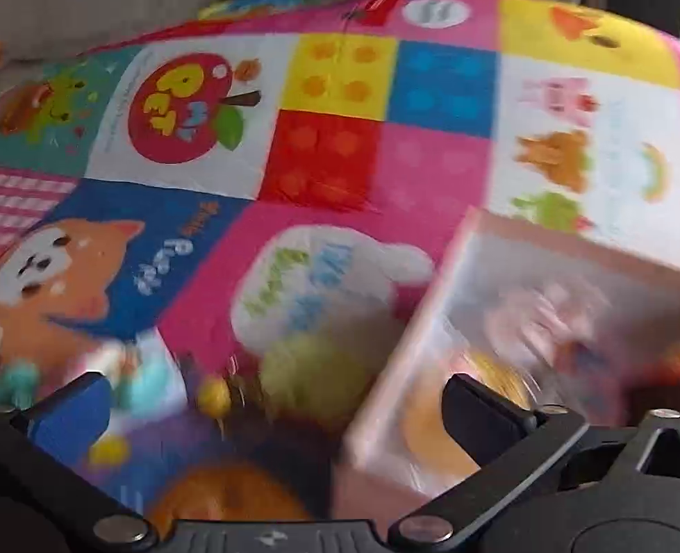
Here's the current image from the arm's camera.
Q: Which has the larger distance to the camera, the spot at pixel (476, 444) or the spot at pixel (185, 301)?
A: I think the spot at pixel (185, 301).
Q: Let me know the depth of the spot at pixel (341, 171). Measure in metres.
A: Roughly 0.446 m from the viewpoint.
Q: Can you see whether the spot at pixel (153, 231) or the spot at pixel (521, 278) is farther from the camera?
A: It's the spot at pixel (153, 231).
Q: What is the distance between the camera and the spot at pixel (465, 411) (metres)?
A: It's roughly 0.119 m from the lens.
